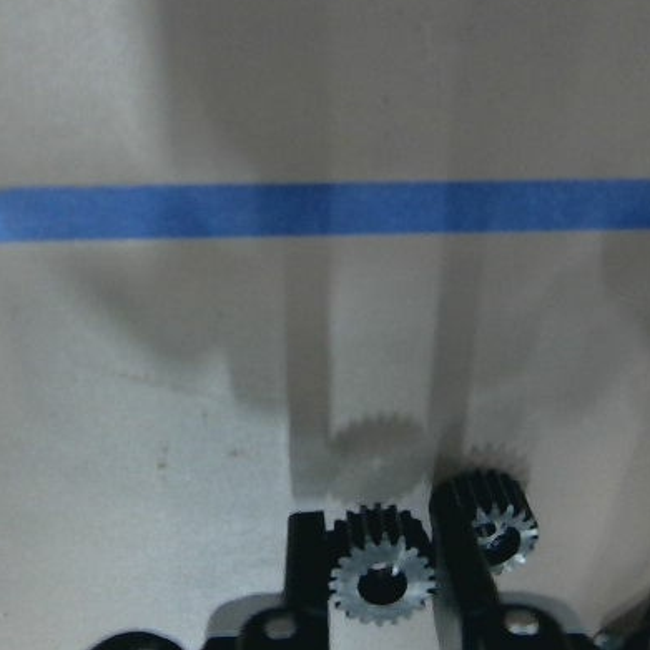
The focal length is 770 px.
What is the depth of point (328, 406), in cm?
15.4
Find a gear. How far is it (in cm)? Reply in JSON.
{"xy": [383, 579], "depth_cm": 15.7}
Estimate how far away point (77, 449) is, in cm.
15.3
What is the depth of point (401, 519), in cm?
15.8
